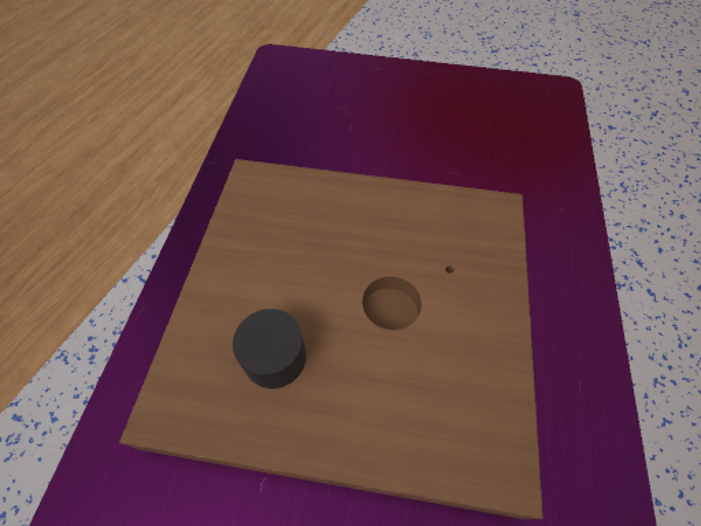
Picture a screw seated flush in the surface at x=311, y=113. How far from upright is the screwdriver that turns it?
0°
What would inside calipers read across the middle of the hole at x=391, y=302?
3.4 centimeters
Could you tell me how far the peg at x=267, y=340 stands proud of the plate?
2.5 centimeters
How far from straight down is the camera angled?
31°
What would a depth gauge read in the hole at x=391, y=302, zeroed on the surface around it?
1.6 centimeters
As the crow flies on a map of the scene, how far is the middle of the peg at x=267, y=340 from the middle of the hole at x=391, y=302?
7.3 centimeters
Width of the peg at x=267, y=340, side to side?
3.4 centimeters
